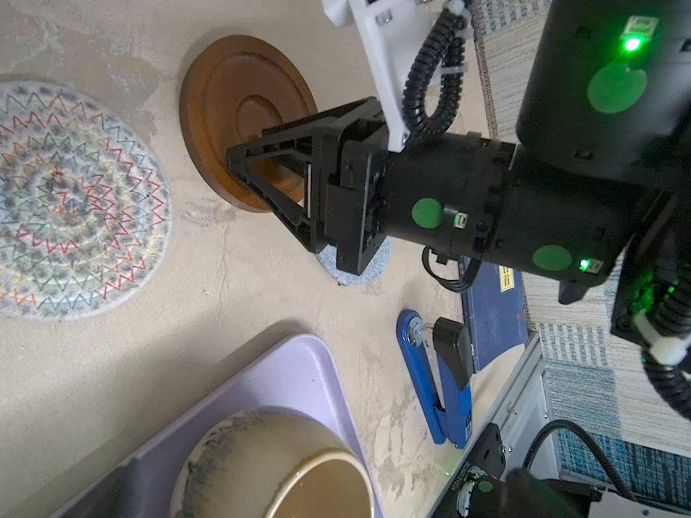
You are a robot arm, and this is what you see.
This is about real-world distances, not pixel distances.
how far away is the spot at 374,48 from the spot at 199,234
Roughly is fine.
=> 14 centimetres.
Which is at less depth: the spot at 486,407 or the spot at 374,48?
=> The spot at 374,48.
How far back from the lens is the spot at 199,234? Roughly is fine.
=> 23 centimetres.
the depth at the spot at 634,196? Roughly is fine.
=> 17 centimetres.
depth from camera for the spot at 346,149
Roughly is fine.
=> 18 centimetres.
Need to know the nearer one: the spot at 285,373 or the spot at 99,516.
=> The spot at 99,516.
